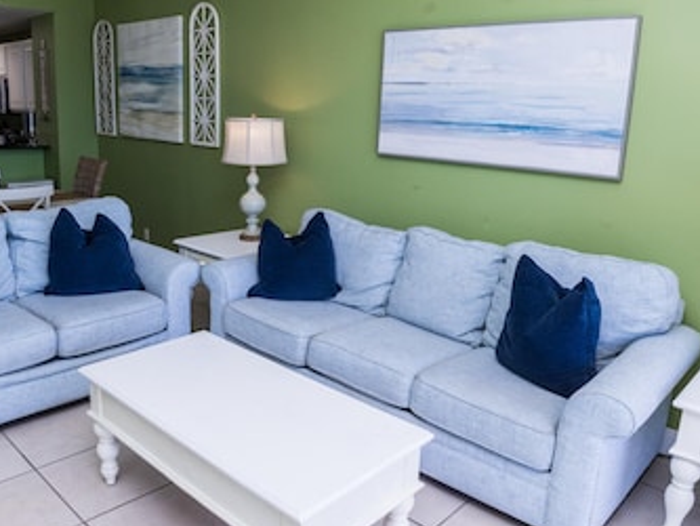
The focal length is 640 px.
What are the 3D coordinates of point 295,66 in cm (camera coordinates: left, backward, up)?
(35, -401, 125)

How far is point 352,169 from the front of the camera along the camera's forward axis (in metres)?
3.83

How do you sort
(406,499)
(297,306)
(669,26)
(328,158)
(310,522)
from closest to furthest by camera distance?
(310,522) → (406,499) → (669,26) → (297,306) → (328,158)

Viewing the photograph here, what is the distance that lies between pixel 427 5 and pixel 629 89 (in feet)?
3.70

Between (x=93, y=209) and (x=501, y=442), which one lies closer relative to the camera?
(x=501, y=442)

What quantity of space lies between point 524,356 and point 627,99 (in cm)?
117

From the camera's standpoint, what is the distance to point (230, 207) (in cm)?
467

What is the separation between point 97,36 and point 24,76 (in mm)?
1324

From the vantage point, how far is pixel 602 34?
2754 mm

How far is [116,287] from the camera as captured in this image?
3.36 m

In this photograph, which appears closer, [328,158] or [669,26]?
[669,26]

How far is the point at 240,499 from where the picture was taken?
73.6 inches

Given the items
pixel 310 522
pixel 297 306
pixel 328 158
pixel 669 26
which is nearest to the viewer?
pixel 310 522

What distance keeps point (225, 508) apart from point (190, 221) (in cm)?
342

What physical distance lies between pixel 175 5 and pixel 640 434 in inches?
167

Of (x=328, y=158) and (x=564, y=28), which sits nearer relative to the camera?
(x=564, y=28)

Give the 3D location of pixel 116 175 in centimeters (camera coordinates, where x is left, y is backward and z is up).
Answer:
(217, -582, 81)

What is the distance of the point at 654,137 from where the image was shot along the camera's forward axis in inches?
107

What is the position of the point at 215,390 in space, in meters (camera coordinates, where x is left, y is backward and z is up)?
(0.49, -2.30, -0.45)

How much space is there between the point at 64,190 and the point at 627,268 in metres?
4.95

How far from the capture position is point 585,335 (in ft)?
7.81

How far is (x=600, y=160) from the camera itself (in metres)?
2.85

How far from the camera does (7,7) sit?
5.18m
